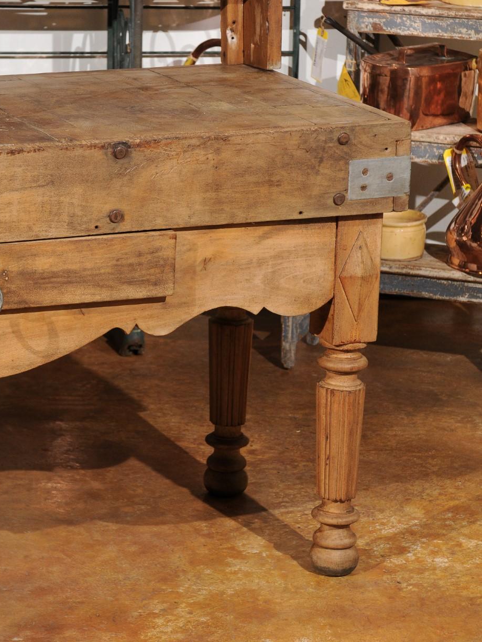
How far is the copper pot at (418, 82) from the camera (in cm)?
616.6
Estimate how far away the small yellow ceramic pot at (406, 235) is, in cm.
644.9
